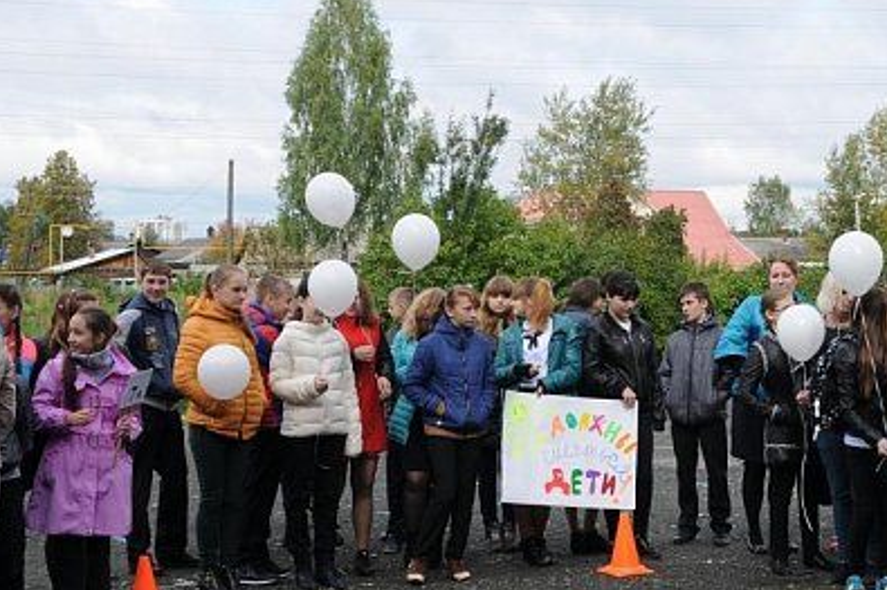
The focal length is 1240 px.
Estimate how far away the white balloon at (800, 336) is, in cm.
770.7
